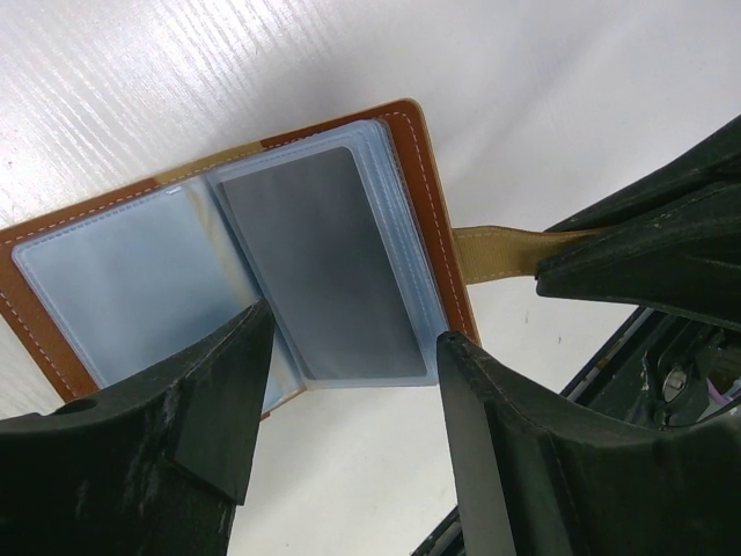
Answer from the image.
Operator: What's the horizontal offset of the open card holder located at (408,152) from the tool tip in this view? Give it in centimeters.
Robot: 1.6 centimeters right.
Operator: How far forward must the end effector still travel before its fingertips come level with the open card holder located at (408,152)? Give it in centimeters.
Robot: 3.2 centimeters.
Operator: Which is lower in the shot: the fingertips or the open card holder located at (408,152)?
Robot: The fingertips.
